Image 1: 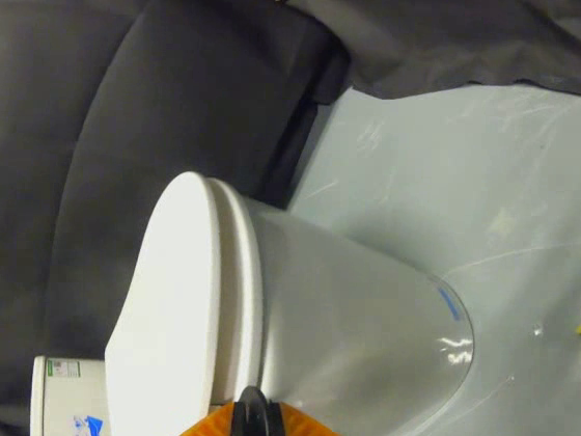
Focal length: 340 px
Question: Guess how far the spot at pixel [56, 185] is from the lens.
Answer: 23.9 inches

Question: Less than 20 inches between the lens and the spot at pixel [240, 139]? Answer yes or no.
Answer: no

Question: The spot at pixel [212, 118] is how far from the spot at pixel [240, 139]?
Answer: 3.5 inches

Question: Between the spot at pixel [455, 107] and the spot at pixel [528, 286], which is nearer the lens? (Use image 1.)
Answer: the spot at pixel [528, 286]

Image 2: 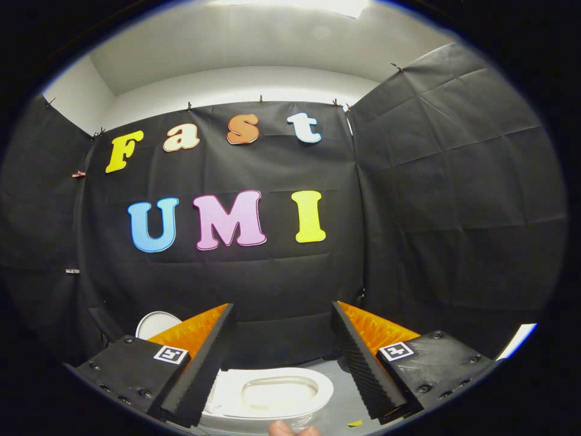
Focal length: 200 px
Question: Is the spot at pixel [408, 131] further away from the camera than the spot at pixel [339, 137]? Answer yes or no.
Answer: no

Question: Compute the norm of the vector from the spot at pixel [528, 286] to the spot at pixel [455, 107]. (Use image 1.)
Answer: 15.7 inches

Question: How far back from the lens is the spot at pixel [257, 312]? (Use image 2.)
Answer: 35.2 inches

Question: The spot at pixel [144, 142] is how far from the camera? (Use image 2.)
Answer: 36.7 inches

